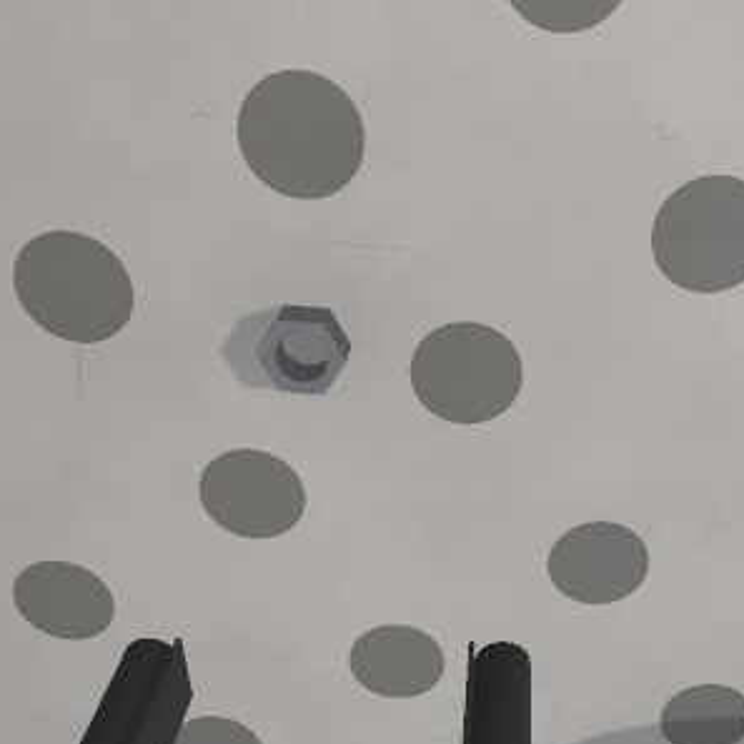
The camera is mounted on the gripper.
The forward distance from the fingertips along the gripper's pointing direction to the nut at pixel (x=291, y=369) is 10.0 cm.
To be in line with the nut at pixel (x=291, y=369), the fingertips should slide 2.4 cm left.
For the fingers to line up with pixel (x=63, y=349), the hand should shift 7.3 cm left.
